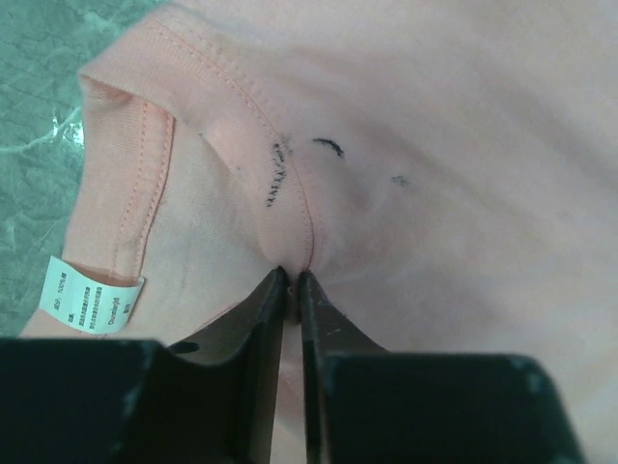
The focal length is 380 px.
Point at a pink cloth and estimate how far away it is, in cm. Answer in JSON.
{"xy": [415, 152], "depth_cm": 13.4}
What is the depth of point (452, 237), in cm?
14.6
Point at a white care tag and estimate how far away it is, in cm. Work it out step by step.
Location: (95, 308)
Edges: (43, 288), (132, 309)
Span in pixels = √((132 - 43)² + (309 - 288)²) = 91 px
True span ≈ 3.4 cm
Depth = focal length × true span / span in pixels = 380 × 3.4 / 91 = 14.2 cm
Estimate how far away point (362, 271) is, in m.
0.150
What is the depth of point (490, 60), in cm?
12.3
